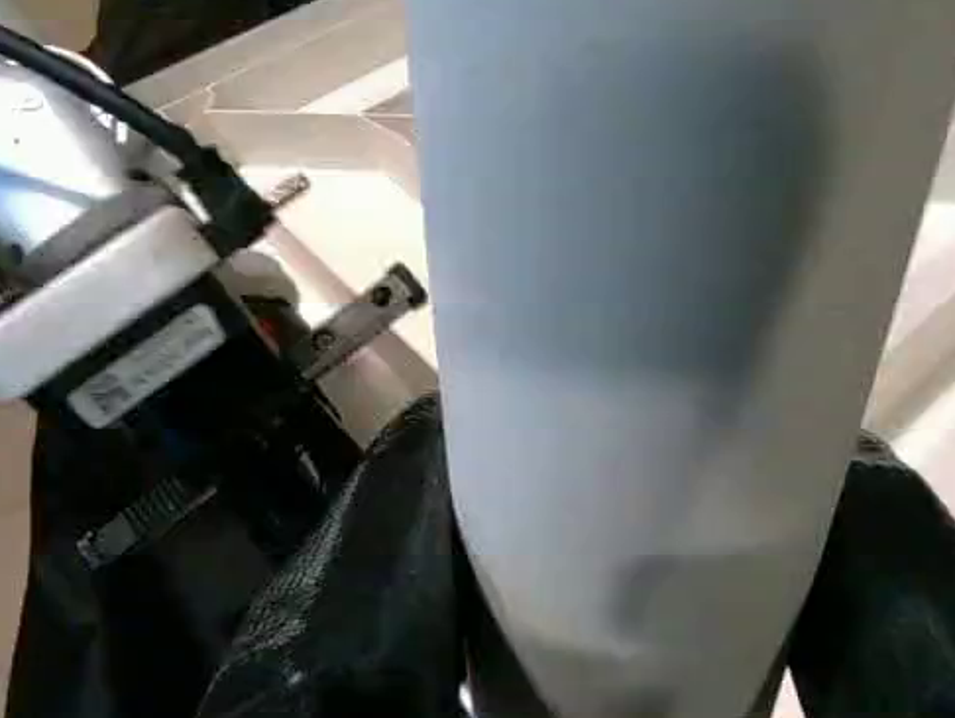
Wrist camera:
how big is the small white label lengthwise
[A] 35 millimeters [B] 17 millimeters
[A]
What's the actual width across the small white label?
10 millimeters.
